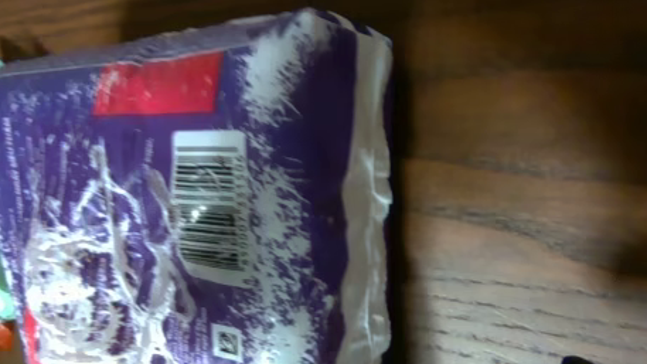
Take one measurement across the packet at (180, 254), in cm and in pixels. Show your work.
Actual span ≈ 10.7 cm
Edge pixels: (3, 256), (384, 253)
Span in pixels = √((384 − 3)² + (256 − 253)²) = 381 px
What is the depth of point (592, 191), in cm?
10.7
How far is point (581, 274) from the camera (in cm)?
11.2
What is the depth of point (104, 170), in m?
0.104
